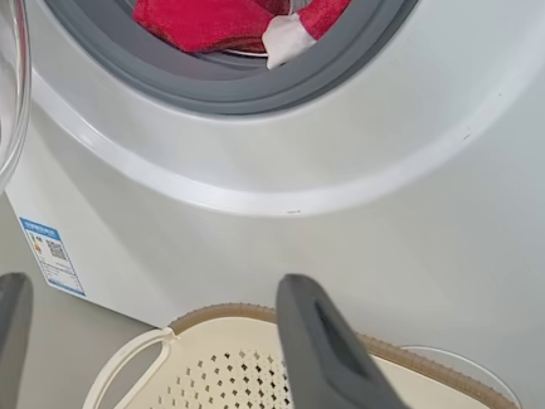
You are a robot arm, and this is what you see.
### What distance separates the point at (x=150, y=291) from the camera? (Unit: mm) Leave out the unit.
648

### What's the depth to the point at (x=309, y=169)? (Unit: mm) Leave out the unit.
474

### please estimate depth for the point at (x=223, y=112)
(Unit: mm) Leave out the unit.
479

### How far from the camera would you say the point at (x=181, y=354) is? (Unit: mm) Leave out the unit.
530

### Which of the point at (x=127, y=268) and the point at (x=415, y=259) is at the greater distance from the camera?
point at (x=127, y=268)

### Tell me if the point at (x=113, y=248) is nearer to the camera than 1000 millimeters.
yes

